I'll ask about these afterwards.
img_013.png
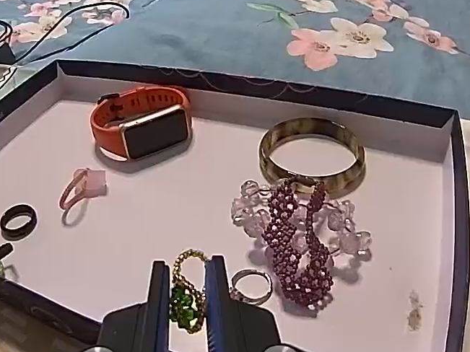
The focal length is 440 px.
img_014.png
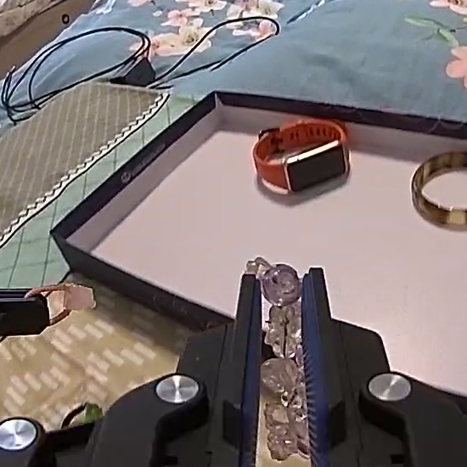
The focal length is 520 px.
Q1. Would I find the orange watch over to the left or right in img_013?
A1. left

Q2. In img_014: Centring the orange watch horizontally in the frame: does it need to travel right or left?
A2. left

